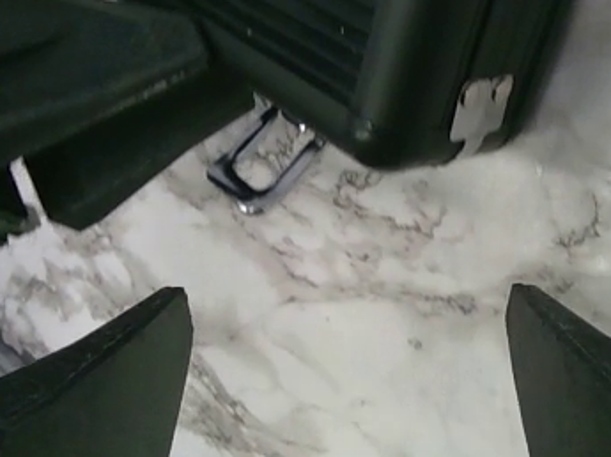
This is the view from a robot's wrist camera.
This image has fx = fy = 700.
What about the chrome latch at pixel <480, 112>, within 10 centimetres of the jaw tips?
Yes.

